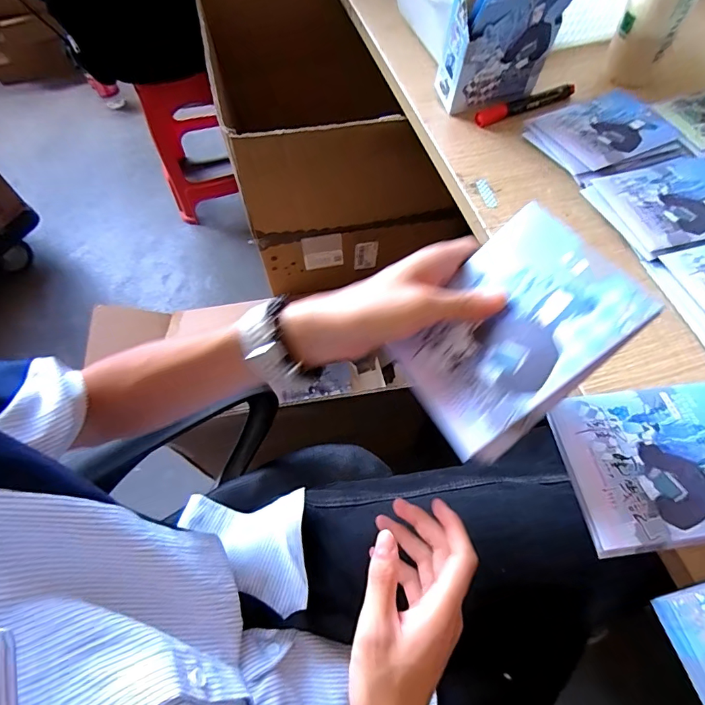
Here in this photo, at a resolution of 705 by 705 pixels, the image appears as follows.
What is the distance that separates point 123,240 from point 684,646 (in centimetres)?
172.4

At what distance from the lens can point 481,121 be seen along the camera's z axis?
0.55 m

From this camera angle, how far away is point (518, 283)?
293 millimetres

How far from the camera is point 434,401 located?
30.4 cm

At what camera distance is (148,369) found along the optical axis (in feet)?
1.17

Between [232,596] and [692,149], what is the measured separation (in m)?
0.66

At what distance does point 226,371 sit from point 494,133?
1.474 ft

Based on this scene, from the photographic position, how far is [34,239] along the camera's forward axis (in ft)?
5.08

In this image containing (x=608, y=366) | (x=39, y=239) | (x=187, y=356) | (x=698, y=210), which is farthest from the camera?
(x=39, y=239)

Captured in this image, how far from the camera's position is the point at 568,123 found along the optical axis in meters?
0.52

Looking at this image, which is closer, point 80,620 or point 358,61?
point 80,620

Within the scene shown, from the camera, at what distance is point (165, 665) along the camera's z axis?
0.27 meters

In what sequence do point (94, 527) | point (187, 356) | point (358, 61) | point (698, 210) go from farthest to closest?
point (358, 61) → point (698, 210) → point (187, 356) → point (94, 527)

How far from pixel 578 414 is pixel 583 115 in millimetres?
392

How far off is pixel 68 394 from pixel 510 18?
55.7 centimetres

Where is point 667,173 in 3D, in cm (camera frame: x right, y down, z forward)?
(34.0, -19.3, 47.2)

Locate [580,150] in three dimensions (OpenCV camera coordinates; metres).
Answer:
(0.258, -0.228, 0.495)

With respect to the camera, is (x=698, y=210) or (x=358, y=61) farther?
(x=358, y=61)

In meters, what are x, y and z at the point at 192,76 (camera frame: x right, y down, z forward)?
(-0.430, -0.741, 1.174)

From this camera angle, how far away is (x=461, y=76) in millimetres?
517

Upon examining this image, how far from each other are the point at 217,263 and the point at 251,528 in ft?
3.79

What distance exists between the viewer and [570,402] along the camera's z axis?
34.1 cm

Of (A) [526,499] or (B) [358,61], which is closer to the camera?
(A) [526,499]
